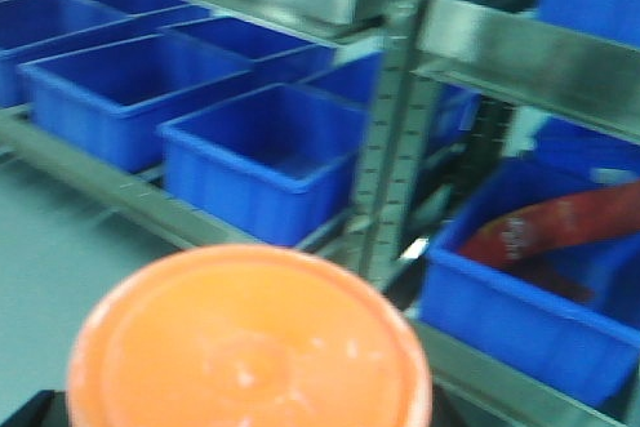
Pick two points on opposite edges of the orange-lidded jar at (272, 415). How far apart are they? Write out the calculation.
Physical span ≈ 5.0 cm
Opposite edges: (69, 415), (431, 415)
Apparent span = 431 − 69 = 362 px
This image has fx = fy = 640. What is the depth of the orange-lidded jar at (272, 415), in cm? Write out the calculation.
Distance = focal length × physical span / apparent span = 640 × 5.0 / 362 = 8.8 cm
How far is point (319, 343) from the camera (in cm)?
9.5
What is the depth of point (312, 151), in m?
1.634
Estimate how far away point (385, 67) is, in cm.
105.8
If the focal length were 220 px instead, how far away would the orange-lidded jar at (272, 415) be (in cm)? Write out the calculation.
Distance = focal length × physical span / apparent span = 220 × 5.0 / 362 = 3.0 cm
